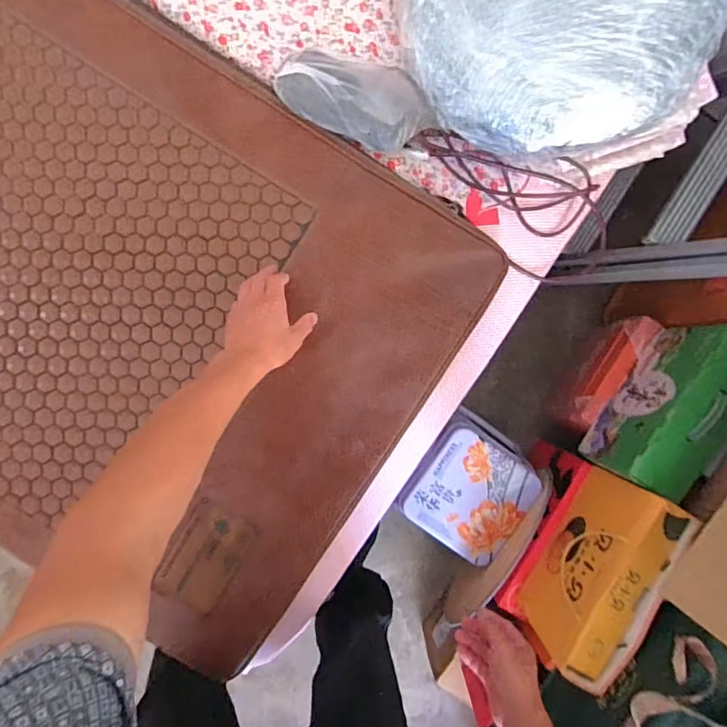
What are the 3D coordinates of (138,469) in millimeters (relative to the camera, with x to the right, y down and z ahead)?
(-186, 88, 398)

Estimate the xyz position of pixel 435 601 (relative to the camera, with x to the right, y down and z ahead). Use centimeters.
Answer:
(20.1, 65.9, 132.8)

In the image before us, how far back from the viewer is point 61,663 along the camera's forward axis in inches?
10.11

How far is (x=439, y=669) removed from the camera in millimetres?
1139

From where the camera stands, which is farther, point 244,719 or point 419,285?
point 244,719

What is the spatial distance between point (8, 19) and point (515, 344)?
124.9cm

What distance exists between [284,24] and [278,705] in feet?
5.207

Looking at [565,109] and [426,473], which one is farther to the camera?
[426,473]

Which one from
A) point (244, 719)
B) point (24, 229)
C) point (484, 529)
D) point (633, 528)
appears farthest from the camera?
point (244, 719)

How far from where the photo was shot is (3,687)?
0.243 metres

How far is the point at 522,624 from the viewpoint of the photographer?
105.4 centimetres

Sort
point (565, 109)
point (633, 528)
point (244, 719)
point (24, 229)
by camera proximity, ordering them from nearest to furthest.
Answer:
1. point (565, 109)
2. point (24, 229)
3. point (633, 528)
4. point (244, 719)

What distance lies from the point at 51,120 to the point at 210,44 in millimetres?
268

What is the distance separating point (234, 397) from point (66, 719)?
307 millimetres

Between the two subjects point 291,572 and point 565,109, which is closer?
point 565,109

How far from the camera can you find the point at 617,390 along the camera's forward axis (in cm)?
106.0

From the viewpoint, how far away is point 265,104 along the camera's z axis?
0.713m

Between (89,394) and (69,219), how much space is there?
0.268m

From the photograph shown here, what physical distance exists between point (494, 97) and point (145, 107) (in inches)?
20.25

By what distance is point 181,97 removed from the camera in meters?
0.715

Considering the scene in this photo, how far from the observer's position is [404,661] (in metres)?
1.357

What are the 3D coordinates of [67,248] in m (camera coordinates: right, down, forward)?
(-0.452, -0.175, 0.732)

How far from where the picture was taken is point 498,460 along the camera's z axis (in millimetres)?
1033
